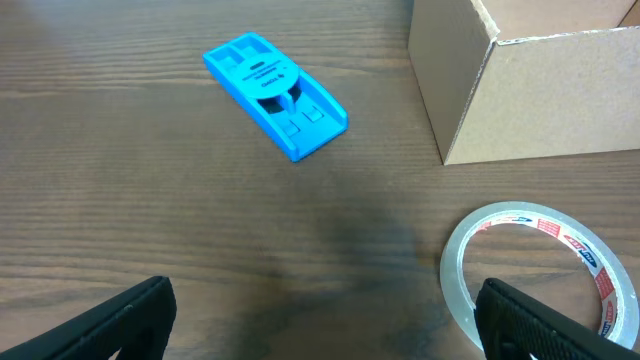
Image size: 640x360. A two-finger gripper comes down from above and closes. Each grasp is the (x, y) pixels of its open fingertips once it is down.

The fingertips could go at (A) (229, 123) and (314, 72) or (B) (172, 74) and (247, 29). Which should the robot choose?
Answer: A

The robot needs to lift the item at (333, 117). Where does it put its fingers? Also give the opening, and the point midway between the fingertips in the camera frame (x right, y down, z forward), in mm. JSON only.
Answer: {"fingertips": [[229, 125], [311, 69]], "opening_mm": 88, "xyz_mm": [-41, -70, 270]}

